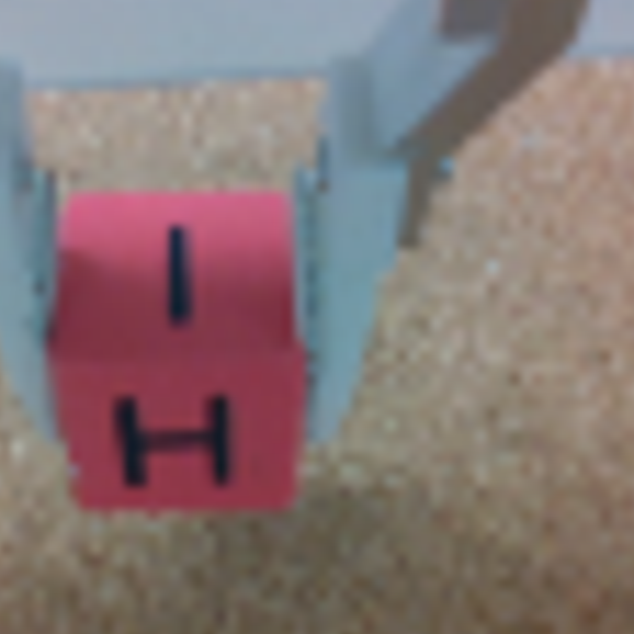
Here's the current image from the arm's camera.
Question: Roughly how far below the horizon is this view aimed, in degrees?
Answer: 45 deg.

